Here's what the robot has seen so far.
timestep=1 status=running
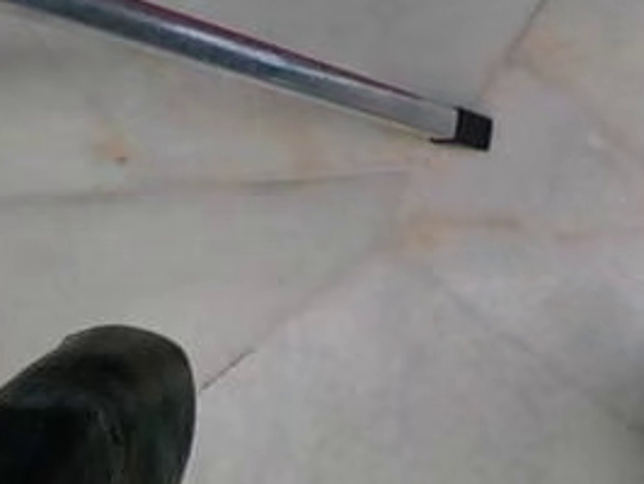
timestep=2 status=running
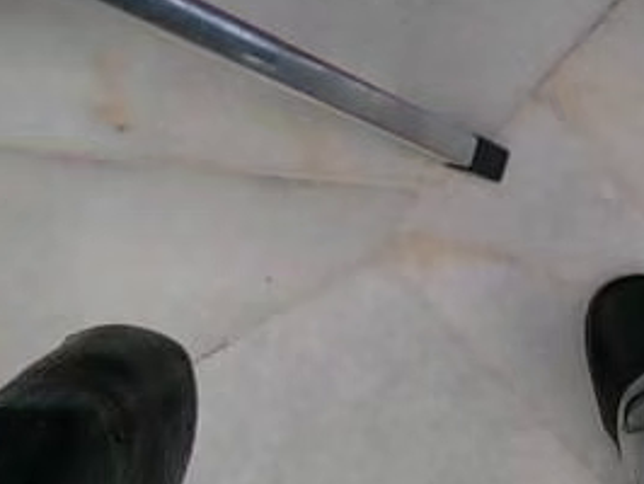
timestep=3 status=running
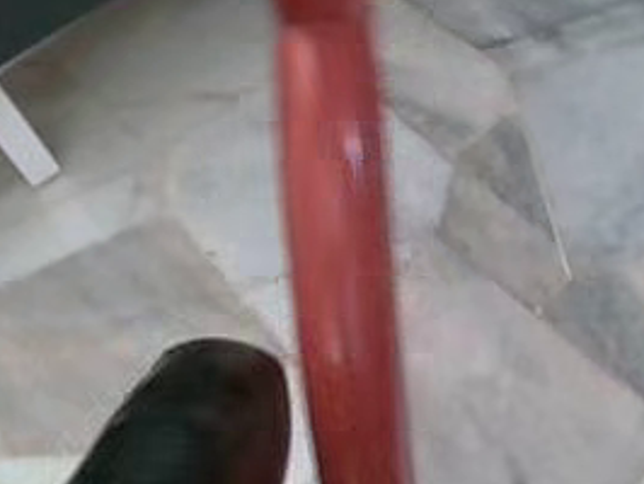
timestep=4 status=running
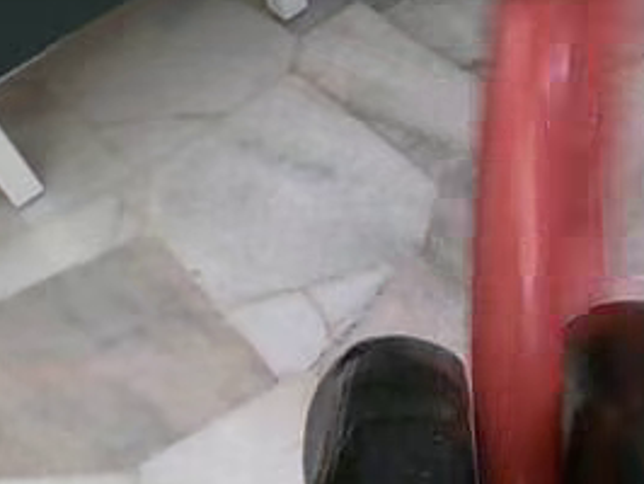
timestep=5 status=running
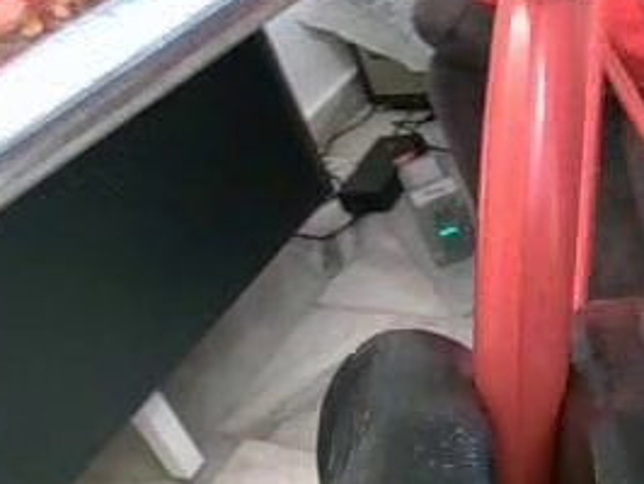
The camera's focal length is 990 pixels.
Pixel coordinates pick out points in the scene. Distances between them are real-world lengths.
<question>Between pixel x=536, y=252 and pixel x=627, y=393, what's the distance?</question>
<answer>Approximately 1.5 cm</answer>
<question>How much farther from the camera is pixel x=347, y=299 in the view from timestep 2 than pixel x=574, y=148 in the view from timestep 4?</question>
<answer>55.4 cm</answer>
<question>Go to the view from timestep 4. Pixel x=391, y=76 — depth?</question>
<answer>Approximately 114.5 cm</answer>
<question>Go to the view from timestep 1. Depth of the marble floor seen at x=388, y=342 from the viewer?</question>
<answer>Approximately 65.1 cm</answer>
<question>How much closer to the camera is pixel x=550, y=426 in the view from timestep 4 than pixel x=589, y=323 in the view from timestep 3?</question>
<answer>81.4 cm</answer>
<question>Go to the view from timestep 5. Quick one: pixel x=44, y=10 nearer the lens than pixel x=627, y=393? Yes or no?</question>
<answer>No</answer>
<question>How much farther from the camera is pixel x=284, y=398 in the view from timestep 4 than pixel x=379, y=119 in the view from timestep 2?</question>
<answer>40.3 cm</answer>
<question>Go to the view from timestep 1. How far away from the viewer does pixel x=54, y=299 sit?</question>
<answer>Approximately 71.5 cm</answer>
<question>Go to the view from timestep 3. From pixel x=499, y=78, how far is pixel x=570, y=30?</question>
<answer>Approximately 10.4 cm</answer>
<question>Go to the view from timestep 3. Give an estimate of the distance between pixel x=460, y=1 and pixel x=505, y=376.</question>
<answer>Approximately 49.4 cm</answer>
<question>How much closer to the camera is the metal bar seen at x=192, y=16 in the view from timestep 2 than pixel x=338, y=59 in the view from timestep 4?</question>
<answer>72.6 cm</answer>
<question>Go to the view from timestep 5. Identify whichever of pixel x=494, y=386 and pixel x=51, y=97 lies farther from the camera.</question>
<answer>Pixel x=51, y=97</answer>
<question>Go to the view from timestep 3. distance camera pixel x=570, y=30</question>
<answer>Approximately 110.9 cm</answer>
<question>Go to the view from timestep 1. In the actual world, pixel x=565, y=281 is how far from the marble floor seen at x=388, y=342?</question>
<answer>Approximately 12.3 cm</answer>
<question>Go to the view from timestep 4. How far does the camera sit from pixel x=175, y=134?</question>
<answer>Approximately 115.6 cm</answer>
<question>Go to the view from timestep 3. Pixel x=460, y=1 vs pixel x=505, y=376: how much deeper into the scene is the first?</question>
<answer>Approximately 28.0 cm</answer>
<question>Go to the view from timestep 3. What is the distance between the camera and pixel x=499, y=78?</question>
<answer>Approximately 109.0 cm</answer>
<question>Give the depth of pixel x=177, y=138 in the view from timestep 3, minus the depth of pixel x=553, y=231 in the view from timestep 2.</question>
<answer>51.5 cm</answer>
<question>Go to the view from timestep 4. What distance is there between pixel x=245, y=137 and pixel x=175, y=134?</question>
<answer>Approximately 8.4 cm</answer>
